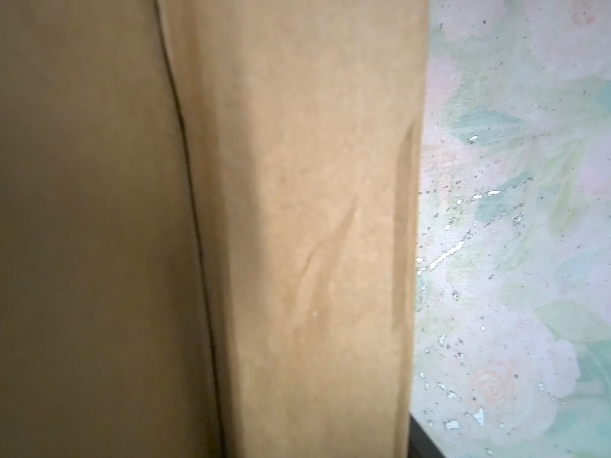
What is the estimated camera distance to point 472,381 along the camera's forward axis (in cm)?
21.7

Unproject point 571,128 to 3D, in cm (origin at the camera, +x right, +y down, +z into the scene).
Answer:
(19.4, -6.8, 19.6)

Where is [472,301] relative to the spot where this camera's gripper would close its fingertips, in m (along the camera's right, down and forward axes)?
(0.141, -0.001, 0.122)

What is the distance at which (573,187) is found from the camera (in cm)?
19.8

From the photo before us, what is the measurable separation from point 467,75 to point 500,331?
0.631 ft

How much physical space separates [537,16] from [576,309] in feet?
0.679

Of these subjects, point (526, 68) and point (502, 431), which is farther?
point (502, 431)

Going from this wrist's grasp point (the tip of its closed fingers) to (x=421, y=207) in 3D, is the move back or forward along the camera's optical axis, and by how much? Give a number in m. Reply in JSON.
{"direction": "forward", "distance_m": 0.120}

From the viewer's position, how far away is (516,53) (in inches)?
7.70

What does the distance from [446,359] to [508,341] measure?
0.052 metres

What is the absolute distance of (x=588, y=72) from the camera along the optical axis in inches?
7.57

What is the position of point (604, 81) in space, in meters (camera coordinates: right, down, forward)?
(0.210, -0.096, 0.192)

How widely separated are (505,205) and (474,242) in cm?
3.5

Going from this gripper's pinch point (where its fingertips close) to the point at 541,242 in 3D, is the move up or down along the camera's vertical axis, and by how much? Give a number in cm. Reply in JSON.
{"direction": "up", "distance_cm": 4.8}

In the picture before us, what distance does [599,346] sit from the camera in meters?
0.205

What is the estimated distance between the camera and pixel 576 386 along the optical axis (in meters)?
0.209

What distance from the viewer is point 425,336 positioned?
21.8 cm

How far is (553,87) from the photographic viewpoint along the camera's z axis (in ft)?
0.640

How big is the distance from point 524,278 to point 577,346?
71 mm

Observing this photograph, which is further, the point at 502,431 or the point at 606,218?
the point at 502,431

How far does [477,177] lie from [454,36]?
0.097 metres

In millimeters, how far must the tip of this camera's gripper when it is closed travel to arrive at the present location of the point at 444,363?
186

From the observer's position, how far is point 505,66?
0.646ft

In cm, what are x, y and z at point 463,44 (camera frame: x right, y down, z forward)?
(11.4, -12.4, 19.8)
